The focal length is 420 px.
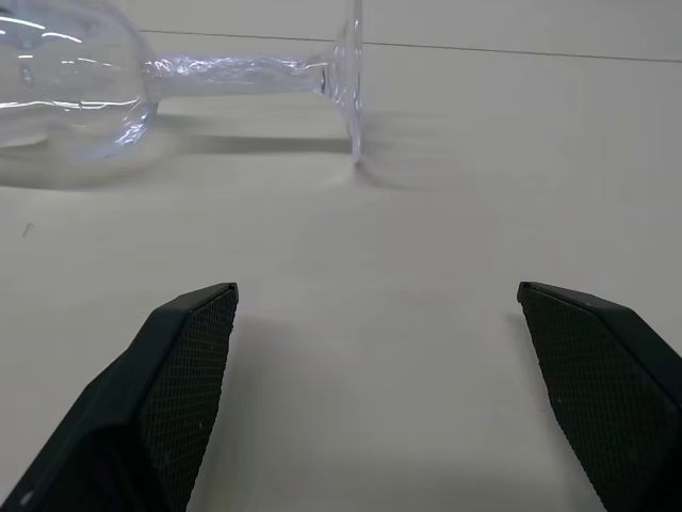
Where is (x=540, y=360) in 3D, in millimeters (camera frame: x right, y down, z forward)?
(45, 23, 92)

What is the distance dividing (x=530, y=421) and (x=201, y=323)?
71mm

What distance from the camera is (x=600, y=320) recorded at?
0.071 m

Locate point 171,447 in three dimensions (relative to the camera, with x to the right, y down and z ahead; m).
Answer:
(-0.026, 0.030, 0.064)

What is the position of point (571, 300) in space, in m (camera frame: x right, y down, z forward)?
(0.046, 0.009, 0.081)

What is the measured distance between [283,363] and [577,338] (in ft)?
0.203

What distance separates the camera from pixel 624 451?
65 millimetres

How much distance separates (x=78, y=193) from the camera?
5.44 inches

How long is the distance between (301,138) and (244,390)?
0.101 m

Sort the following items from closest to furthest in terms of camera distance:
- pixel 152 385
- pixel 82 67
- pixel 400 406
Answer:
1. pixel 152 385
2. pixel 400 406
3. pixel 82 67

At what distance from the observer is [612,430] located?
6.8cm

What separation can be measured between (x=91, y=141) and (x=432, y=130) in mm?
128

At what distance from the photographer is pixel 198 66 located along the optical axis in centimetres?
15.0

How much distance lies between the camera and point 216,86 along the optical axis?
15.2 cm

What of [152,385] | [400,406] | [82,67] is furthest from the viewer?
[82,67]

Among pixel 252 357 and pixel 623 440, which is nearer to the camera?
pixel 623 440

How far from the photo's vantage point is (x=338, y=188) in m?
0.148

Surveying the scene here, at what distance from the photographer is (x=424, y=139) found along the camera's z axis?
6.55 inches

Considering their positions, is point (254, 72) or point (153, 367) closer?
point (153, 367)

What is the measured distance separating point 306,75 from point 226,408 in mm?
124

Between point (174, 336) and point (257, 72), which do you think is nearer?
point (174, 336)

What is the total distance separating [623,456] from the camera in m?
0.065

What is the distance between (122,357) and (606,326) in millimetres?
79
